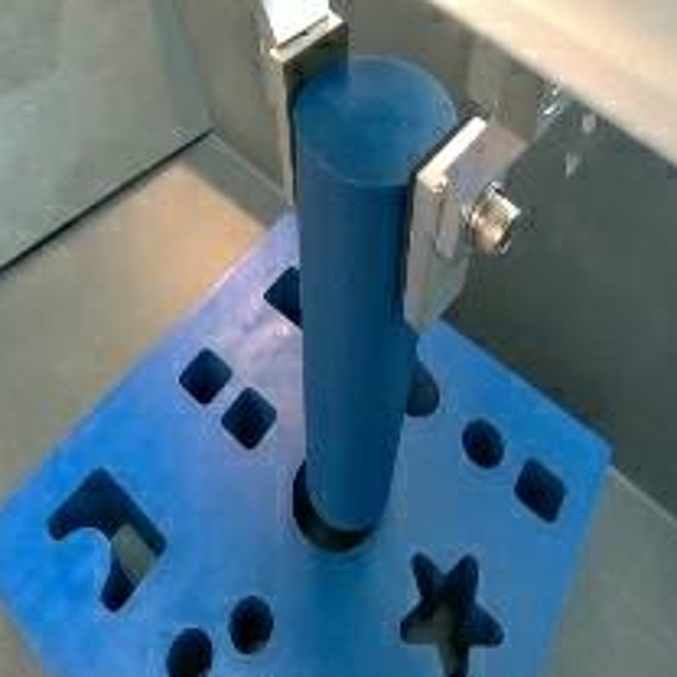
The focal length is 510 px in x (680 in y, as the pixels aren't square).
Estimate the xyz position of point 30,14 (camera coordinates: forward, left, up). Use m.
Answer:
(0.392, 0.238, 0.188)

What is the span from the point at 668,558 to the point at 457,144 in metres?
0.284

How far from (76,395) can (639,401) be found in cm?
35.2

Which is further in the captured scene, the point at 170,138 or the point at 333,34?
the point at 170,138

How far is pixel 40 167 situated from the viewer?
39.0 centimetres

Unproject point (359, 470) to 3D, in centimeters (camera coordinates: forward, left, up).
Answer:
(19.2, -0.8, -3.7)

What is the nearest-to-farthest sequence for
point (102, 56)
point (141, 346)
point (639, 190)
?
1. point (639, 190)
2. point (141, 346)
3. point (102, 56)

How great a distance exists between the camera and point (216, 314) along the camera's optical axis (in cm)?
30.2

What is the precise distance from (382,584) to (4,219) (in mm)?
337

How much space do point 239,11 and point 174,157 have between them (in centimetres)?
11.1

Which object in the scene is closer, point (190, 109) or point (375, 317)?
point (375, 317)

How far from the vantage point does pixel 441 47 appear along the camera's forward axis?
1.039ft

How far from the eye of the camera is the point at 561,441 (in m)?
0.274

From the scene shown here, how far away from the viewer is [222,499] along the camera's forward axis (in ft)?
0.807

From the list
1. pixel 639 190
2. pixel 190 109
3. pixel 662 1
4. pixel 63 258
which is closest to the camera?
pixel 662 1

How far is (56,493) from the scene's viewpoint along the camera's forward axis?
24.2 centimetres

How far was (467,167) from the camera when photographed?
11.0cm

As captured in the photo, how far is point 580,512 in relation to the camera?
10.02 inches

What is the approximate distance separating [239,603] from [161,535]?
0.045 metres

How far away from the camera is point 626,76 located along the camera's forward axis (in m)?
0.067

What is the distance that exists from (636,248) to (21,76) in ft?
1.433

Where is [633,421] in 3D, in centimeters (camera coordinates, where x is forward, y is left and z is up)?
(31.0, -18.2, -3.9)

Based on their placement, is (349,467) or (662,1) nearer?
(662,1)
